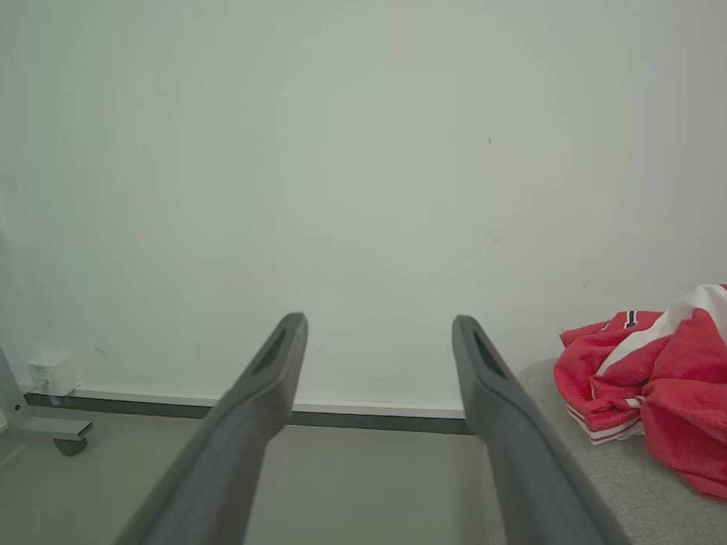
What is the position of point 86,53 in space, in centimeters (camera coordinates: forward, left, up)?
(67.6, 47.9, 37.9)

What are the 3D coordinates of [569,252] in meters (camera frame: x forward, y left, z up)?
(0.628, -0.355, 0.036)

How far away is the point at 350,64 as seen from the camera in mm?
607

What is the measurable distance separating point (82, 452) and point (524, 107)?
1119 mm

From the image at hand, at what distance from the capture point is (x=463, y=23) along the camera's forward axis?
559mm

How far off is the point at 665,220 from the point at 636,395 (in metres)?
0.430

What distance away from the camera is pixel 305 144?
25.88 inches

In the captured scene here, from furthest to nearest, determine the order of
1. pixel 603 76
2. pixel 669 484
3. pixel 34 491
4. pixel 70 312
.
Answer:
pixel 70 312, pixel 34 491, pixel 603 76, pixel 669 484

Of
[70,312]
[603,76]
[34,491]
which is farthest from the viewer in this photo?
[70,312]

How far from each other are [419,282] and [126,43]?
2.118ft

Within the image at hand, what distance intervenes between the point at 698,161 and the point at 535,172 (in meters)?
0.248

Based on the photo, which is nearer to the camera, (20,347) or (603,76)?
(603,76)

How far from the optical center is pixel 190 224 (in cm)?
74.5

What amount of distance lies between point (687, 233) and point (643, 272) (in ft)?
0.292

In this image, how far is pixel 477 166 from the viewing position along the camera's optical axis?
615 mm

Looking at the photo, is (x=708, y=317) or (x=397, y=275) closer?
(x=708, y=317)

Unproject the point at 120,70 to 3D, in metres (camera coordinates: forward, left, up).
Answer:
(0.677, 0.420, 0.348)

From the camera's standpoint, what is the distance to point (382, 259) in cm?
69.5

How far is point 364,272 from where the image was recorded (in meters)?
0.709

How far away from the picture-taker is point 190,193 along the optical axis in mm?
725

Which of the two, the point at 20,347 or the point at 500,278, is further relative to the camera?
the point at 20,347

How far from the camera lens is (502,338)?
2.290ft
